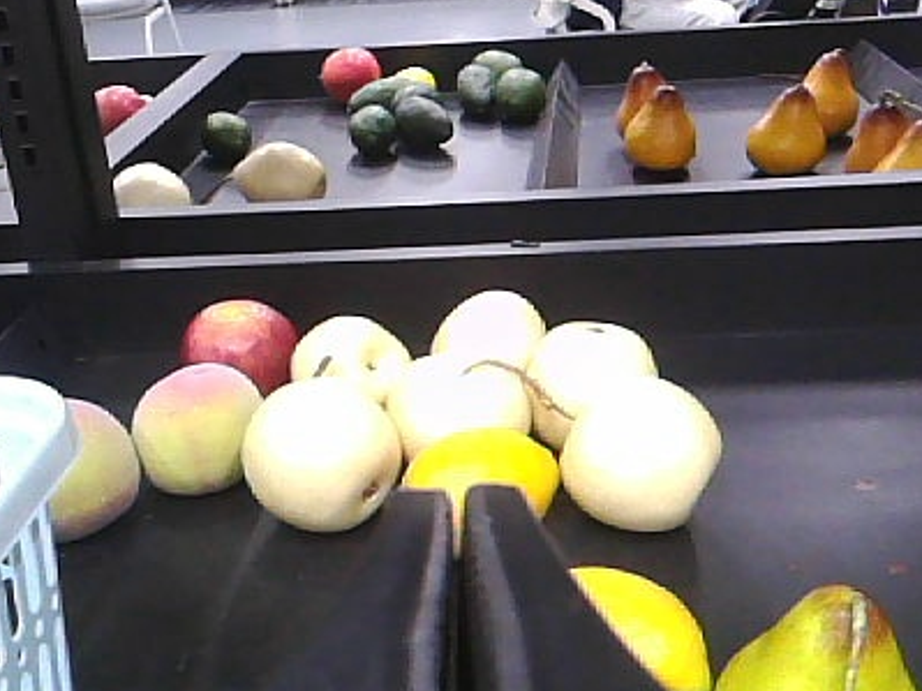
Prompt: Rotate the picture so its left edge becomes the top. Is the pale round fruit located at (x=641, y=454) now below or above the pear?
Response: above

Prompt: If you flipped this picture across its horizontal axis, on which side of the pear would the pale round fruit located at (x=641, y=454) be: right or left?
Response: left

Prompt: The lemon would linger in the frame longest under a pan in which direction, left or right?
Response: right

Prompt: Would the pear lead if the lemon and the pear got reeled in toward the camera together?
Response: no

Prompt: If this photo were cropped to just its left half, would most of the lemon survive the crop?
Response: no

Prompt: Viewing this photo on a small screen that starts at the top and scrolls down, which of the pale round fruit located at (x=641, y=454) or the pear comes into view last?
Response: the pale round fruit

